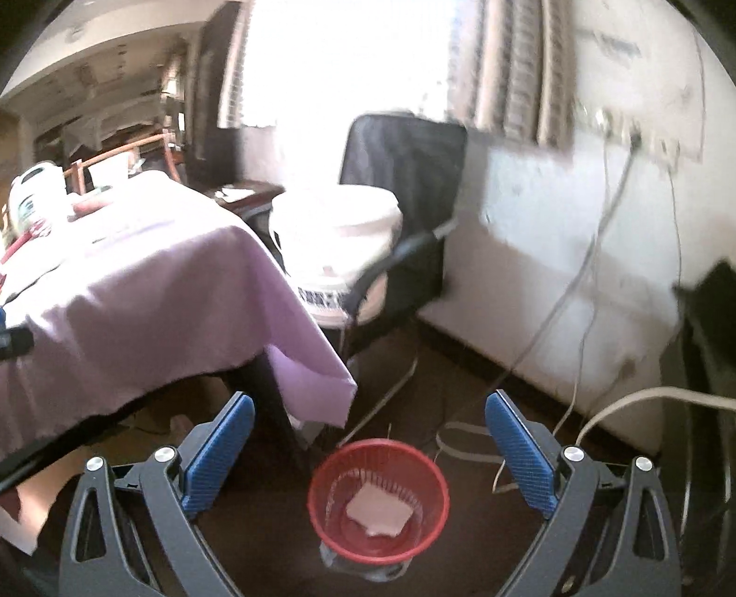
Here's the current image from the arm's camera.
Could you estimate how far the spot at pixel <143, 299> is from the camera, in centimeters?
19.5 cm.
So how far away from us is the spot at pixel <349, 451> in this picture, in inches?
16.6 in.
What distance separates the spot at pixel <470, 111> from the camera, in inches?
21.1 in.
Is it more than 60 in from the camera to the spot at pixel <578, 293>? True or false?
False.
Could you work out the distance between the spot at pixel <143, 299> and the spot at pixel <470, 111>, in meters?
0.701 m.
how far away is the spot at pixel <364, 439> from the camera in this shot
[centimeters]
84.8 cm.
